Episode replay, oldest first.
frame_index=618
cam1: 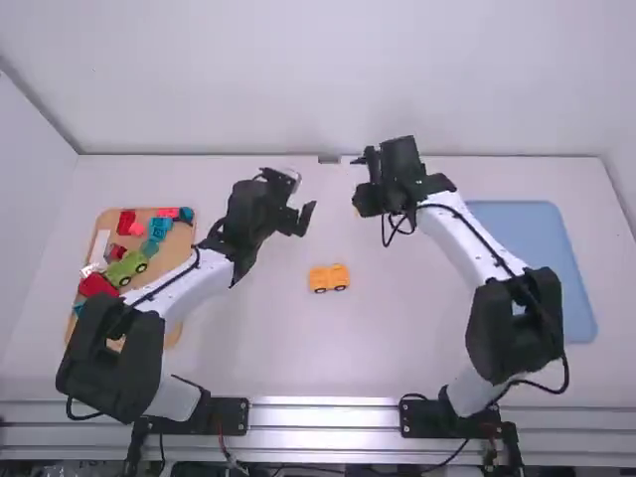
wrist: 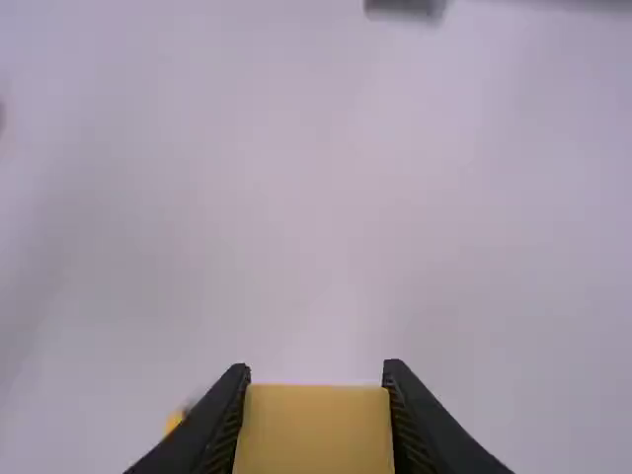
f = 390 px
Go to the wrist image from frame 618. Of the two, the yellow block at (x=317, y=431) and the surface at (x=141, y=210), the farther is the surface at (x=141, y=210).
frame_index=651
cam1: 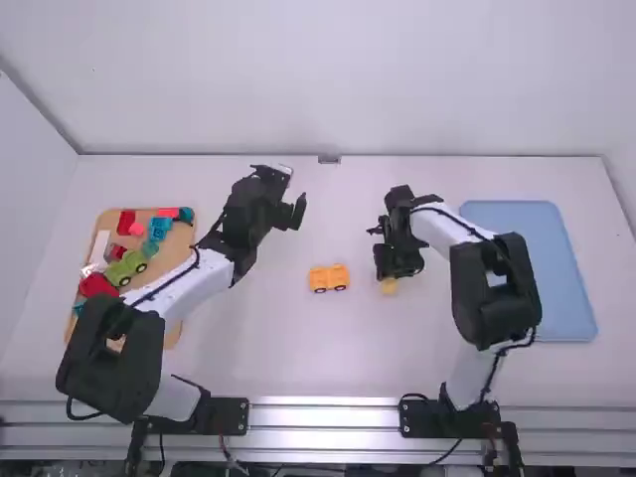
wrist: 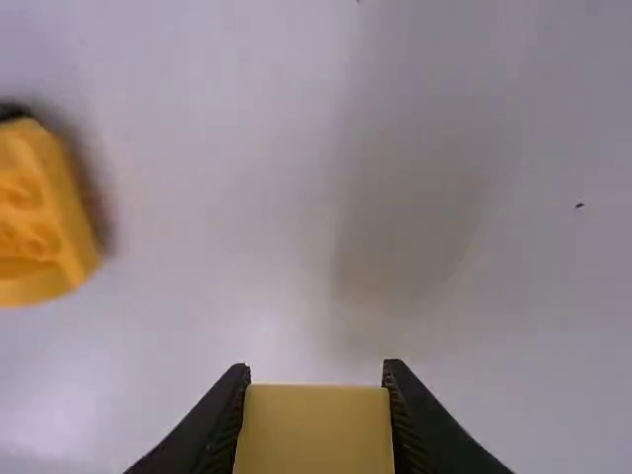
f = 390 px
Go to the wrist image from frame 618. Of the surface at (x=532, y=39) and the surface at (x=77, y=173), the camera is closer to the surface at (x=532, y=39).
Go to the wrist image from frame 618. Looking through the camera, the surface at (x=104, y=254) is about thirty-four centimetres away.
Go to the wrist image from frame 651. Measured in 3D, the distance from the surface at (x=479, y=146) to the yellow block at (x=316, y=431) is eight centimetres.
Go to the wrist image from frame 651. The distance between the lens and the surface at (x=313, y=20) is ten centimetres.
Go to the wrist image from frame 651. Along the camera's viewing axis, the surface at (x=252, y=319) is fifteen centimetres out.
